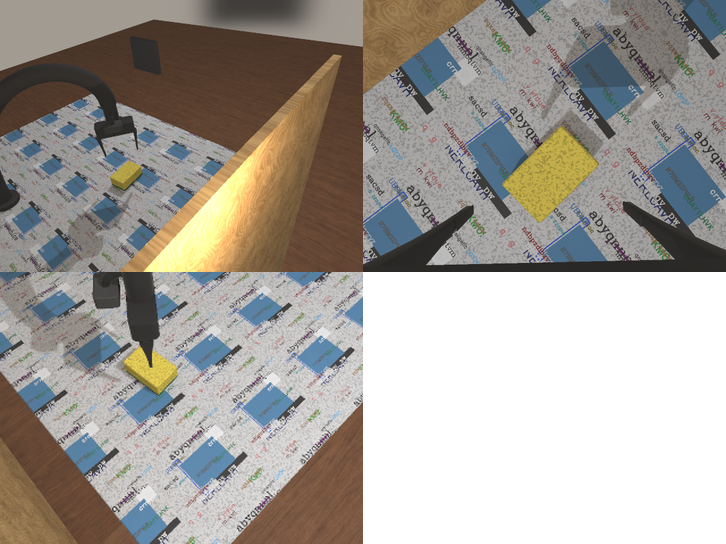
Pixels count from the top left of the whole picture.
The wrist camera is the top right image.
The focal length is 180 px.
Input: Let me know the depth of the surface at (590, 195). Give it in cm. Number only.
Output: 25.0
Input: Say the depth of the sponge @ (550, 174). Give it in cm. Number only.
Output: 21.1
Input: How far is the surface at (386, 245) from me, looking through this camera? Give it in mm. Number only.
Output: 253
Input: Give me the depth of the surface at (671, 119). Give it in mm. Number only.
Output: 250
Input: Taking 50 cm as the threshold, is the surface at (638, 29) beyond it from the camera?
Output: No
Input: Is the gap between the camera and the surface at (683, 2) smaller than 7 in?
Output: No
